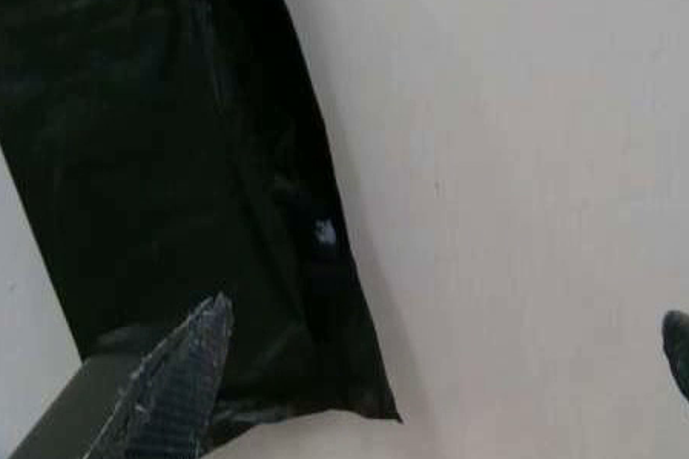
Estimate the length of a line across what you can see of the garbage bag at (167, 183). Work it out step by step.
Physical size ≈ 28.6 cm
Edge pixels: (30, 218), (328, 143)
Size in pixels = sqrt((328 - 30)^2 + (218 - 143)^2) = 307 px
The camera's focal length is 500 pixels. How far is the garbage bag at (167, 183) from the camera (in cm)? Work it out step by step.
Depth = focal length * physical size / size in pixels = 500 * 28.6 / 307 = 46.6 cm
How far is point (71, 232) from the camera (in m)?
0.467
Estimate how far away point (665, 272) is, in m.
0.467
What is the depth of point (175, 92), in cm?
44.9
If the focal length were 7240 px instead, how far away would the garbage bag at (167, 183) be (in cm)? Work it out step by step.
Depth = focal length * physical size / size in pixels = 7240 * 28.6 / 307 = 674.5 cm
